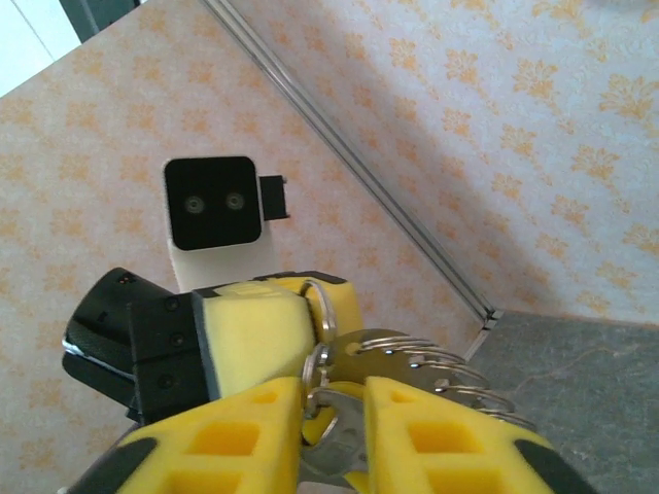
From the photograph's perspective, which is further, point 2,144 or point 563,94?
point 2,144

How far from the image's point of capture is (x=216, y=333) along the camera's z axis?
0.379 ft

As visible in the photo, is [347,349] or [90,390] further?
[90,390]

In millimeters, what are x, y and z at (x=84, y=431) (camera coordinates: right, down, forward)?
(-417, 316, 668)

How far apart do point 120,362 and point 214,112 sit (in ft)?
2.10

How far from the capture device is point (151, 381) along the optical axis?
15.6 cm

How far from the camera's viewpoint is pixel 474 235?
75.8 centimetres

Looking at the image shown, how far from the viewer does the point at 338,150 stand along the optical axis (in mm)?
831

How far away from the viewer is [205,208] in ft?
0.59

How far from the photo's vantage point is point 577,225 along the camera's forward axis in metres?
0.56

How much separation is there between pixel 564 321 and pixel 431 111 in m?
0.44

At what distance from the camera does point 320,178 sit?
0.83 meters

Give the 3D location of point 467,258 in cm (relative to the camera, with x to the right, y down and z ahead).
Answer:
(28.0, 3.2, 83.9)

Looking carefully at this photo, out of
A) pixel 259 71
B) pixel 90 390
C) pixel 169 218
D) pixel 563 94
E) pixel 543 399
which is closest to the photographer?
pixel 169 218

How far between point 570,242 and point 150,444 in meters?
0.65

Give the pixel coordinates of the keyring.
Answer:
[422, 361]

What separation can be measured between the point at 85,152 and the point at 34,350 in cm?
34.1

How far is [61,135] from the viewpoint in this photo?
0.68 meters
